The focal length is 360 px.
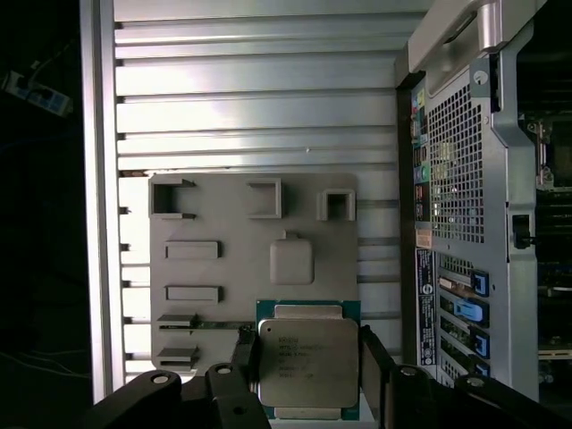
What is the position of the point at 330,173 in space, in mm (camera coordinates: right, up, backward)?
(48, 50, -370)

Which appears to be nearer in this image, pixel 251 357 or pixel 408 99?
pixel 251 357

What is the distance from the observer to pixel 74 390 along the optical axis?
1.235 metres

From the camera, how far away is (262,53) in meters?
0.374

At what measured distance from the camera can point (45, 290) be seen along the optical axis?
3.996ft

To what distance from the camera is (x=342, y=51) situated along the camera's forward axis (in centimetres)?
37.1

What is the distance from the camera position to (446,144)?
0.282 meters

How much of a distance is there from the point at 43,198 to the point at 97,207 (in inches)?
40.72

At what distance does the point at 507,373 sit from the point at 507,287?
0.052 m

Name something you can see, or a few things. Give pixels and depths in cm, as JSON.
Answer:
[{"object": "cpu", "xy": [308, 361], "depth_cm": 15.0}, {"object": "grey fixture plate", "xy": [223, 215], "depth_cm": 37.0}, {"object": "ribbed metal counter", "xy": [259, 98], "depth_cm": 37.5}]

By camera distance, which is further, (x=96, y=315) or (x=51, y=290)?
(x=51, y=290)

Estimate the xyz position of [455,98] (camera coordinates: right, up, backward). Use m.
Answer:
(0.129, 0.092, -0.264)

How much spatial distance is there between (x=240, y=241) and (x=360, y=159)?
0.153 metres

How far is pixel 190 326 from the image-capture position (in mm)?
354

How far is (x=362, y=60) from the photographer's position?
371 mm

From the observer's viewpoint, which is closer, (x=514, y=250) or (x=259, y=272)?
(x=514, y=250)

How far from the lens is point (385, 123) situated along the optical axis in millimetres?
372

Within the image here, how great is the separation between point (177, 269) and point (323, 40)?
0.939 feet
